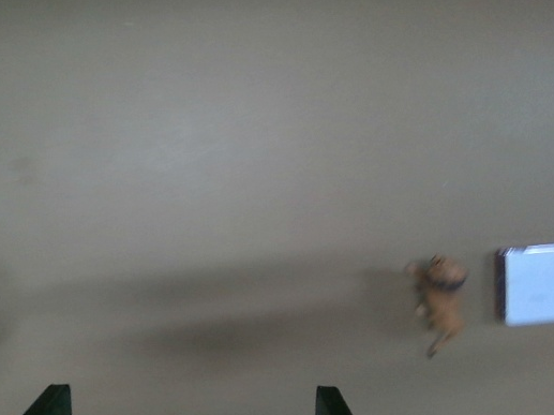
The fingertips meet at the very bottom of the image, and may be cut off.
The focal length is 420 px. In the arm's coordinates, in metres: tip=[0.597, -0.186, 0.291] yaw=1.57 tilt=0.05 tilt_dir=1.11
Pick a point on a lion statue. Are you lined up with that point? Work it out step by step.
Lion statue: at (443, 298)
Going straight down, the gripper lands at: (199, 264)
Offset right in the picture: about 0.255 m
Offset up in the picture: about -0.036 m
Picture right, in the arm's axes = (cos(yaw), sin(yaw)) = (cos(1.57), sin(1.57)) = (0.001, 1.000)
Picture up, in the arm's axes = (-sin(yaw), cos(yaw)) = (-1.000, 0.001)
Move = offset right * picture right + offset up * picture up = 0.255 * (0.001, 1.000) + (-0.036) * (-1.000, 0.001) = (0.036, 0.255) m
Goal = tip + move = (0.597, -0.186) + (0.036, 0.255) = (0.633, 0.069) m
Length of the move = sqrt(0.036^2 + 0.255^2) = 0.258 m
Lined up (within 0.02 m)? 0.258 >= 0.02, so no
